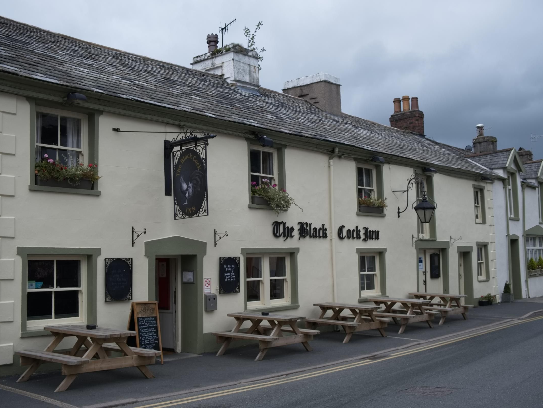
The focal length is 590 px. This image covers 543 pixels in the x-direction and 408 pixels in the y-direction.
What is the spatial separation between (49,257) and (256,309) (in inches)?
212

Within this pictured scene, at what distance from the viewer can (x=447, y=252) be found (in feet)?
72.7

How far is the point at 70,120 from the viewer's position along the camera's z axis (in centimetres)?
1145

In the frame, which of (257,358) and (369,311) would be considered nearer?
(257,358)

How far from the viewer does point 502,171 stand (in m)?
26.3

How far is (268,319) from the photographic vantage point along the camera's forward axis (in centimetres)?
1256

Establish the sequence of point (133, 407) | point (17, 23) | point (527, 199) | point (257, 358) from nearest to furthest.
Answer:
point (133, 407) < point (257, 358) < point (17, 23) < point (527, 199)

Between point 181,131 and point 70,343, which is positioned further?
point 181,131

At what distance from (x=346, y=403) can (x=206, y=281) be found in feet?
18.5

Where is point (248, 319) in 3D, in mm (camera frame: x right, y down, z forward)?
(-504, 2529, 13008)

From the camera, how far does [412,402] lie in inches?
327

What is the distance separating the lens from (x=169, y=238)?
12.5 meters

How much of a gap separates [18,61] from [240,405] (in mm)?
7444

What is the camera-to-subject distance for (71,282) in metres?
11.1

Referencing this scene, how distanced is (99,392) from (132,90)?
648cm

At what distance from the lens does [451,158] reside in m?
24.5

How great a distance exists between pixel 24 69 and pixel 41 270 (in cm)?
364

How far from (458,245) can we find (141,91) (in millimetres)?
14674

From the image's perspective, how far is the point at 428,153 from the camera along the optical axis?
75.9 feet

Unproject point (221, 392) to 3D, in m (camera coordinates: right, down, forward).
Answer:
(-0.79, 2.97, 9.33)

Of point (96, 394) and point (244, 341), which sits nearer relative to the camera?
point (96, 394)

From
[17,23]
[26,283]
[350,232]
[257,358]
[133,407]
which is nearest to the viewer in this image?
[133,407]

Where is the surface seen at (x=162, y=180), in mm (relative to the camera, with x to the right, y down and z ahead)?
(-2328, -496, 12562)
